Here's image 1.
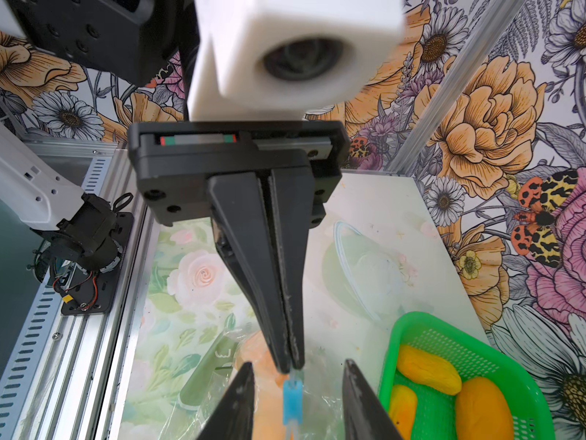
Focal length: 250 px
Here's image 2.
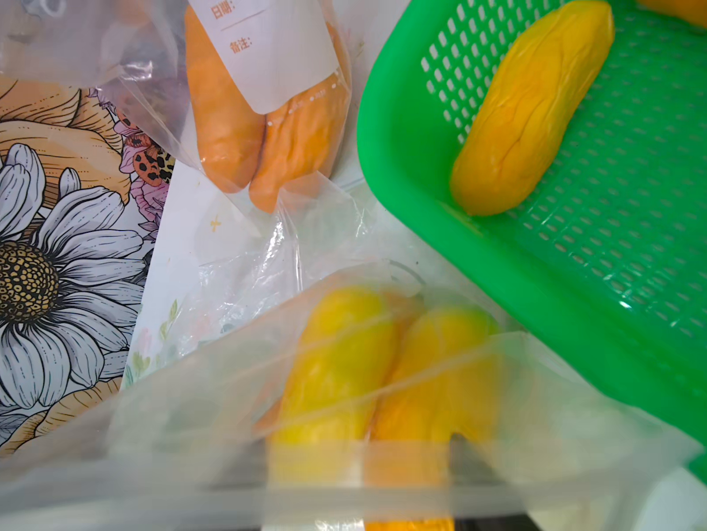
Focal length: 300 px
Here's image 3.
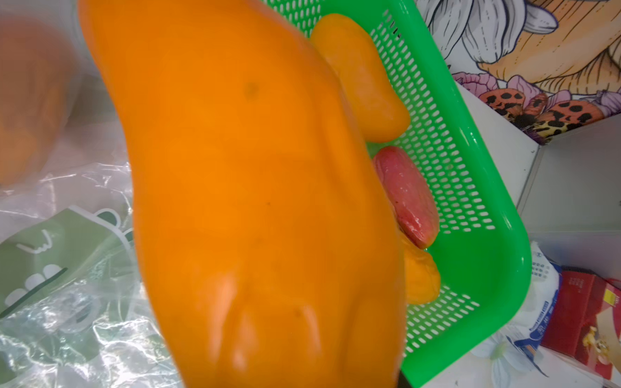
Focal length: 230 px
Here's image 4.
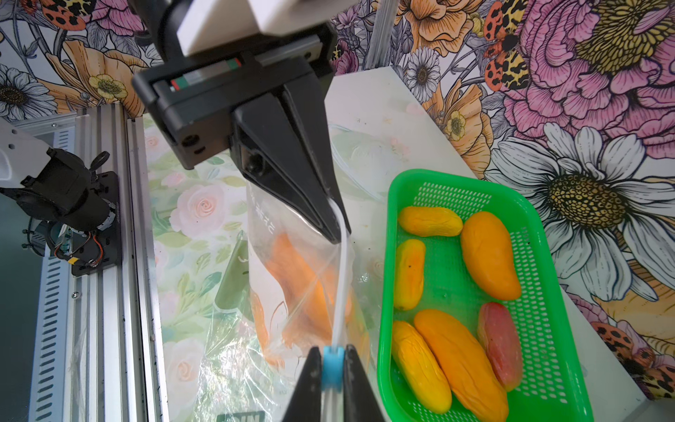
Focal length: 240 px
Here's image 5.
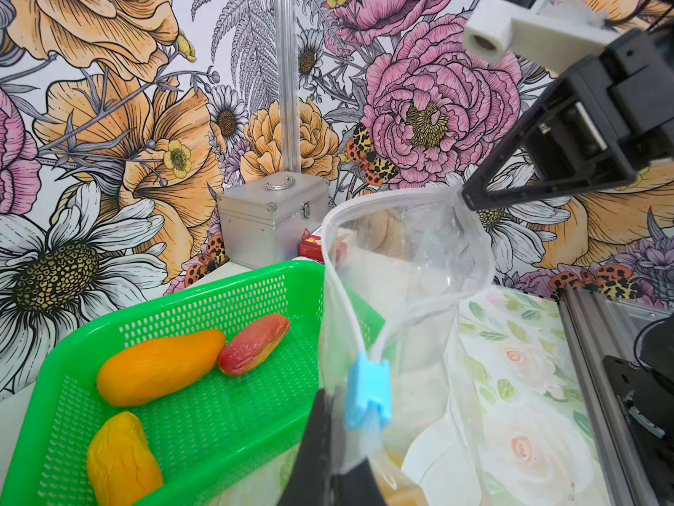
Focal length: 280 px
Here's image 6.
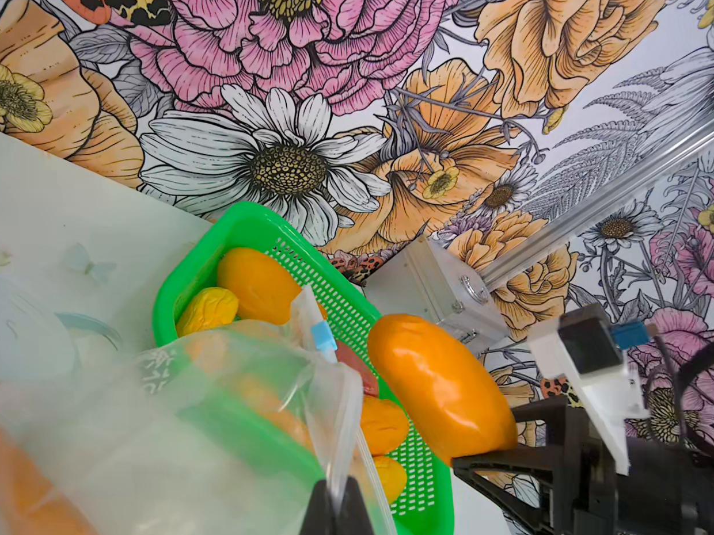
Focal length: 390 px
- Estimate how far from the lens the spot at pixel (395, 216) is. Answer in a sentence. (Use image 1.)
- In camera coordinates, the spot at pixel (395, 216) has a depth of 672 mm.
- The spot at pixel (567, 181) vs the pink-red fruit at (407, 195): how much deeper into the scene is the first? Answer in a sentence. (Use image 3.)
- The depth of the spot at pixel (567, 181) minus the depth of the pink-red fruit at (407, 195) comes out to 44 mm.
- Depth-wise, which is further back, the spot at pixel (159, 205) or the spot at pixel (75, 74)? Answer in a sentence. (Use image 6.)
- Depth comparison of the spot at pixel (159, 205) and the spot at pixel (75, 74): the farther is the spot at pixel (159, 205).
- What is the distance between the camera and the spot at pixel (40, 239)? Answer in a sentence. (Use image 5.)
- The camera is separated from the spot at pixel (40, 239) by 383 mm.
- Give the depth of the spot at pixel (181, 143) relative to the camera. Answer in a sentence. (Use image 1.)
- The camera's distance to the spot at pixel (181, 143) comes out to 106 mm.
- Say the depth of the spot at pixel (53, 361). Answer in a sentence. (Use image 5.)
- Measured from the camera, the spot at pixel (53, 361) is 322 mm away.
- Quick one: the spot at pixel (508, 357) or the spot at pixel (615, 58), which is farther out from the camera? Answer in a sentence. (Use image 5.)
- Seen from the camera, of the spot at pixel (615, 58) and the spot at pixel (508, 357) the further one is the spot at pixel (508, 357).
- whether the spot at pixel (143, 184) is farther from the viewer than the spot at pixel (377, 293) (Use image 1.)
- Nope
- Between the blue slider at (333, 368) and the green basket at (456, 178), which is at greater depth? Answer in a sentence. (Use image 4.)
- Of the blue slider at (333, 368) and the green basket at (456, 178), the camera is farther from the green basket.
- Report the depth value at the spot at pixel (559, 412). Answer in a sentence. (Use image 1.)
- The depth of the spot at pixel (559, 412) is 404 mm.
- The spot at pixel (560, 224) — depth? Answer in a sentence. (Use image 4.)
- The spot at pixel (560, 224) is at a depth of 441 mm.
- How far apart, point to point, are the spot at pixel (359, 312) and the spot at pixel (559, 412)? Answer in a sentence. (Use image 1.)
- A straight line from the spot at pixel (359, 312) to the spot at pixel (559, 412) would be 363 mm long.
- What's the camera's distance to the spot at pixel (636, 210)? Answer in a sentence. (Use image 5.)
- The camera is separated from the spot at pixel (636, 210) by 547 mm.
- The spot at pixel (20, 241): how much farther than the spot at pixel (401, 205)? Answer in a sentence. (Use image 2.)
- From the camera, the spot at pixel (20, 241) is more distant than the spot at pixel (401, 205) by 257 mm.
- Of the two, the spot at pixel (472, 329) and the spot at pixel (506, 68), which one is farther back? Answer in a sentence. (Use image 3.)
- Of the spot at pixel (472, 329) and the spot at pixel (506, 68), the one sitting further away is the spot at pixel (506, 68).
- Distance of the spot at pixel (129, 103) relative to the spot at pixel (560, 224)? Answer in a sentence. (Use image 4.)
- The spot at pixel (560, 224) and the spot at pixel (129, 103) are 980 mm apart.
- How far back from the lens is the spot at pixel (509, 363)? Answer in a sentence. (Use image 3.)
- The distance from the camera to the spot at pixel (509, 363) is 323 mm.
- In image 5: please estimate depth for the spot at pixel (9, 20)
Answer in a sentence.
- The camera's distance to the spot at pixel (9, 20) comes out to 314 mm.
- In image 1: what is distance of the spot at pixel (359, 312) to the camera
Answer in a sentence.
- Seen from the camera, the spot at pixel (359, 312) lies at a depth of 502 mm.
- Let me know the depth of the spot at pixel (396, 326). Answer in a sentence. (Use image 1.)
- From the lens, the spot at pixel (396, 326) is about 400 mm away.
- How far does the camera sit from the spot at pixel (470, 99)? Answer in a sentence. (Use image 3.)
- The distance from the camera to the spot at pixel (470, 99) is 371 mm.
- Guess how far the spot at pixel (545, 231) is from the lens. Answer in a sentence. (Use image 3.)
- The camera's distance to the spot at pixel (545, 231) comes out to 306 mm.
